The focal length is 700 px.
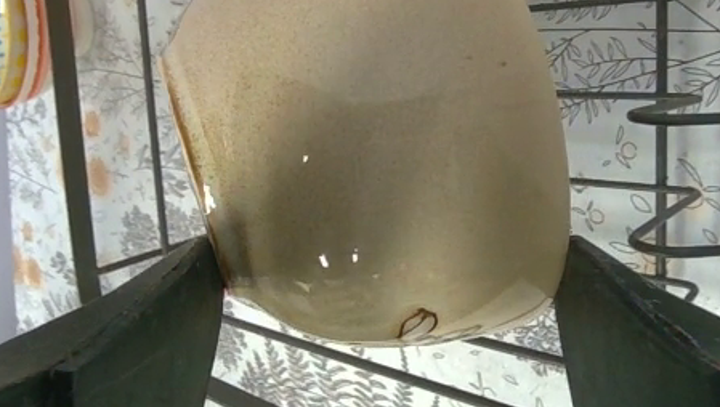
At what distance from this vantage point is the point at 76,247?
11.69 inches

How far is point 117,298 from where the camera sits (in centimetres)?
10.8

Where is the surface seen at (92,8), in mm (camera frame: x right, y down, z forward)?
(-185, -135, 480)

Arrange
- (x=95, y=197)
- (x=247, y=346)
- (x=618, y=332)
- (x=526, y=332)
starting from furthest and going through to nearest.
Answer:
(x=95, y=197), (x=247, y=346), (x=526, y=332), (x=618, y=332)

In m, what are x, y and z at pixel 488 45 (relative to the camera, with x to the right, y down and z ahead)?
(0.022, -0.027, 0.117)

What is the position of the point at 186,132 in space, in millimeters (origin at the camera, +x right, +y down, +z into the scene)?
(-33, -14, 133)

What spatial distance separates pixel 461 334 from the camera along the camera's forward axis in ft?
0.453

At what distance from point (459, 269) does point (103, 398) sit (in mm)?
63

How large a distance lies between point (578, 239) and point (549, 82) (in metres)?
0.032

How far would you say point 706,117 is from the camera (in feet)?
0.723

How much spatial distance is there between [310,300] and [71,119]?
198mm

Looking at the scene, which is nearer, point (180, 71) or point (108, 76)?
point (180, 71)

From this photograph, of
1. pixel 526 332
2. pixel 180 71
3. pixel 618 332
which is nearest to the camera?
pixel 618 332

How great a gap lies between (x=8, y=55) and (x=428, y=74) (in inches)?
14.90

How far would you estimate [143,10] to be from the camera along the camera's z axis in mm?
431

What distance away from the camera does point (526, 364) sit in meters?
0.293

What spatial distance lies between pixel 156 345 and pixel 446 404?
9.56 inches

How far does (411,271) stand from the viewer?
12.6cm

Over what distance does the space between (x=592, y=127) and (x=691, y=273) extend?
0.204 ft

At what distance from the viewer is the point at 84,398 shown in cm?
8.4

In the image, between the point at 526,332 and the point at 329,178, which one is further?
the point at 526,332

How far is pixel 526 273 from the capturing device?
0.129m

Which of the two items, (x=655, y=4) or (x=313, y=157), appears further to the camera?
(x=655, y=4)
